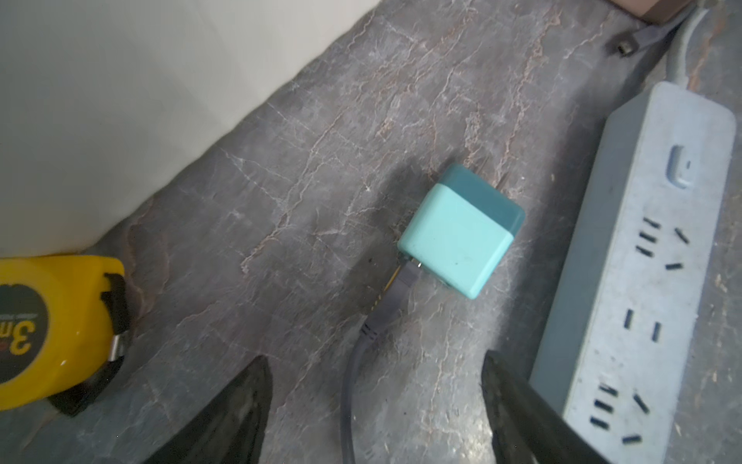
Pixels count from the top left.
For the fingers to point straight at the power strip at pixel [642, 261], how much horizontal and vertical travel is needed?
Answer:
right: 117 mm, up: 23 mm
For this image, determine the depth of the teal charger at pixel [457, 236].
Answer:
115 mm
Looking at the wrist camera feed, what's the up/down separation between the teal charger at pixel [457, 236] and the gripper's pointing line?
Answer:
up: 32 mm
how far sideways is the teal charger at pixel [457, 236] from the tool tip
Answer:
right: 37 mm
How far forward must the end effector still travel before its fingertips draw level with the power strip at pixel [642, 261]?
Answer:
32 mm
